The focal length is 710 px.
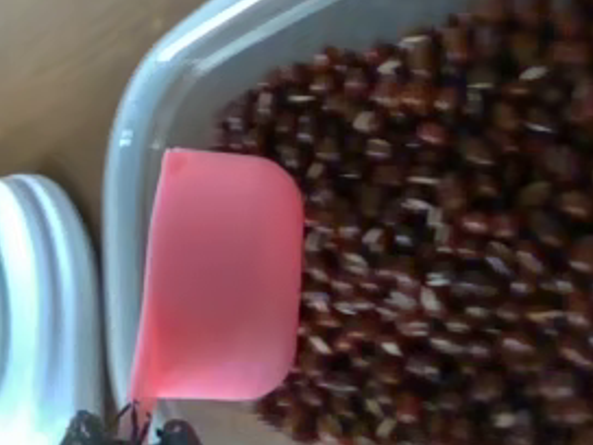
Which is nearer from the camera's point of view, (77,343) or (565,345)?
(565,345)

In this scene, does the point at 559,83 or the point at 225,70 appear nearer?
the point at 559,83

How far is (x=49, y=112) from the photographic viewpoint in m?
0.394

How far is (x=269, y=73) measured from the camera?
0.580 feet

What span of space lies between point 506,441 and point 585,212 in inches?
1.81

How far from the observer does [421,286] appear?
0.517ft

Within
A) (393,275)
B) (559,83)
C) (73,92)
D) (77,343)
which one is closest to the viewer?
(559,83)

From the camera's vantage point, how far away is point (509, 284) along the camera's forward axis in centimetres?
14.7

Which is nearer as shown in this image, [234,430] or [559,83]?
[559,83]

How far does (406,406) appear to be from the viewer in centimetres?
16.0

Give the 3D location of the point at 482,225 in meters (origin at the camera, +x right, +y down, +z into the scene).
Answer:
(0.035, 0.000, 0.148)

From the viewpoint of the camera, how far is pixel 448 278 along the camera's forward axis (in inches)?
6.05

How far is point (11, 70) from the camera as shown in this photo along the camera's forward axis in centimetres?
44.1

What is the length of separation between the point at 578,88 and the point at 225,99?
0.277ft

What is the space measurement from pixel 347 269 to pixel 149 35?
0.196 meters

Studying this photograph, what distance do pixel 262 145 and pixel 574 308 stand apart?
3.14 inches

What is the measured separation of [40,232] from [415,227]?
0.219 metres

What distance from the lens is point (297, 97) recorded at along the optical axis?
176 mm

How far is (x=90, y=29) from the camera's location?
0.363m

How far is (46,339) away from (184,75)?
0.183 meters

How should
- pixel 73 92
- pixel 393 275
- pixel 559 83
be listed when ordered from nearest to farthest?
pixel 559 83
pixel 393 275
pixel 73 92

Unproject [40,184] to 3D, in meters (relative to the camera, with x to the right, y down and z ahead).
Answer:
(-0.131, -0.019, 0.347)

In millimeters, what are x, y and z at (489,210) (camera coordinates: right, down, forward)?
(36, -3, 149)
